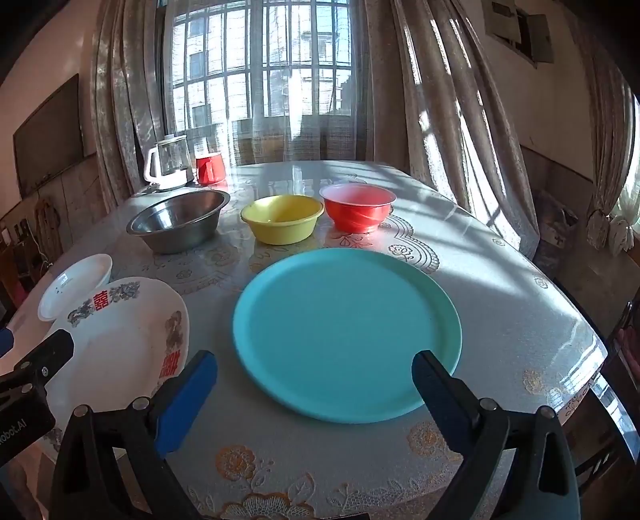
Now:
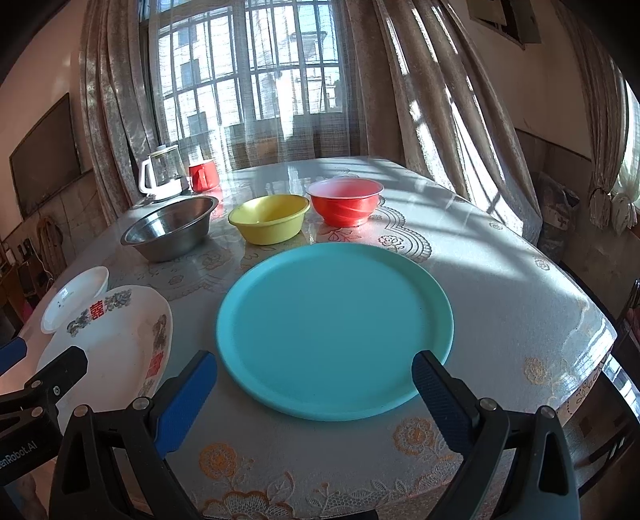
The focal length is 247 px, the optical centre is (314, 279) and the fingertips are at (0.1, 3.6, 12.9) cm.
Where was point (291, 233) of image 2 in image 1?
[303, 235]
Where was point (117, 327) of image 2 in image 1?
[123, 320]
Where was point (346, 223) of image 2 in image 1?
[357, 230]
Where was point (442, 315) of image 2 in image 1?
[451, 326]
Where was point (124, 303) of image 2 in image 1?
[131, 295]
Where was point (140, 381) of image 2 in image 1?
[150, 380]
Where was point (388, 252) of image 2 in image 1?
[399, 261]
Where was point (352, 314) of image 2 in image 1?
[367, 321]
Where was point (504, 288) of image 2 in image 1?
[506, 304]
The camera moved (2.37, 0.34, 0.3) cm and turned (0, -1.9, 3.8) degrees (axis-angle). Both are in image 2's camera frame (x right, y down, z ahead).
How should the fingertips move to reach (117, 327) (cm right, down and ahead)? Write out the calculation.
Match in image 1: (123, 320)
Lens distortion: too large to triangulate
Estimated depth ≈ 19.5 cm
Right of the camera ≈ -20.9 cm
Down from the camera ≈ 5.1 cm
Offset = (right, down, depth) − fingertips = (-20.9, 5.1, 19.5) − (0.1, 3.6, 12.9) = (-21.0, 1.5, 6.6) cm
Would closing now pinch that exact spot? no
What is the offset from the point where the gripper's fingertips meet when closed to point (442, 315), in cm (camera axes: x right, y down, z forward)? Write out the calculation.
Match in image 1: (451, 326)
Lens distortion: too large to triangulate
Estimated depth ≈ 19.0 cm
Right of the camera ≈ 11.0 cm
Down from the camera ≈ 3.1 cm
Offset = (right, down, depth) − fingertips = (11.0, 3.1, 19.0) − (0.1, 3.6, 12.9) = (10.9, -0.5, 6.1) cm
Would closing now pinch that exact spot? no
